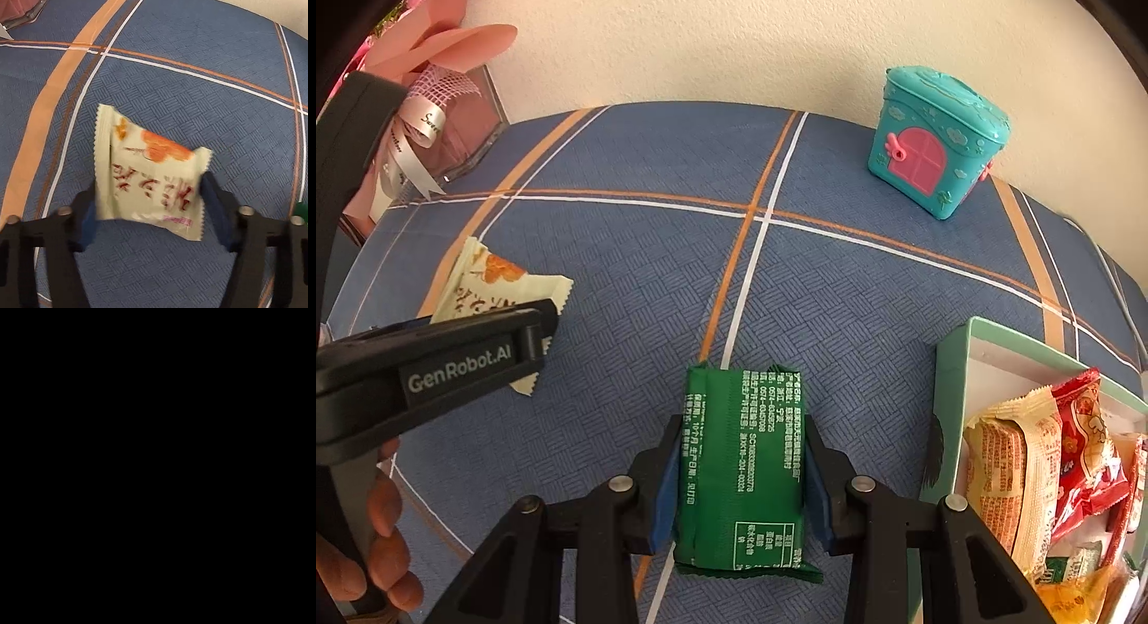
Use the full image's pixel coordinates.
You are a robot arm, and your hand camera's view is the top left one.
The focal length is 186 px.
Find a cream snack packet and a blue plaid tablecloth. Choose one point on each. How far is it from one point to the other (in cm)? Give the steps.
Cream snack packet: pixel (150, 173), depth ≈ 10.6 cm
Blue plaid tablecloth: pixel (183, 89), depth ≈ 14.7 cm
Gap in the image plane ≈ 6.4 cm
Depth gap = 14.7 − 10.6 = 4.1 cm
Total distance = √(gap in the image plane² + depth gap²) = √(6.4² + 4.1²) = 7.6 cm
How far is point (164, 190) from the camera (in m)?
0.105
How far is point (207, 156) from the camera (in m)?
0.117
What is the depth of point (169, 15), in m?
0.185
